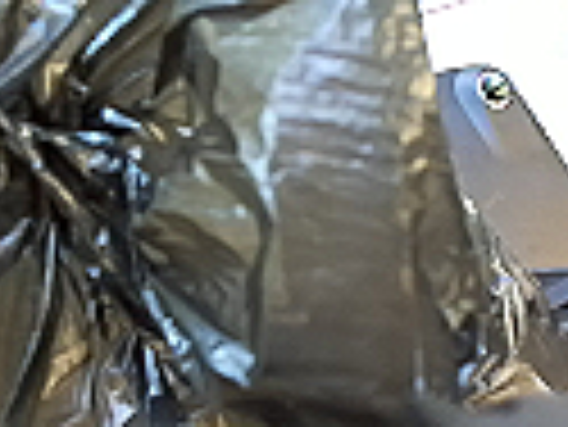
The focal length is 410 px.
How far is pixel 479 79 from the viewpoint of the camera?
0.56 metres

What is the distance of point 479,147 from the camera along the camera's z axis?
0.54 metres

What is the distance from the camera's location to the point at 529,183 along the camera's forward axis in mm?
552

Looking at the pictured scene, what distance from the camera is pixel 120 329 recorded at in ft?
0.45

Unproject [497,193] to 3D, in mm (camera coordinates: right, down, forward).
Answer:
(277, -27, 536)

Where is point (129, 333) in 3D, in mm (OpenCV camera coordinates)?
(-51, 40, 135)

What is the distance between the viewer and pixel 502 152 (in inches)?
21.65

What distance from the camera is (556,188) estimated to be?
563 millimetres

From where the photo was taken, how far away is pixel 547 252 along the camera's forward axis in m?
0.54

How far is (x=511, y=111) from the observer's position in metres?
0.57

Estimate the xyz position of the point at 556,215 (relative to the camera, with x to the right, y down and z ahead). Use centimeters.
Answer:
(36.5, 0.3, 55.3)

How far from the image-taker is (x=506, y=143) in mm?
555
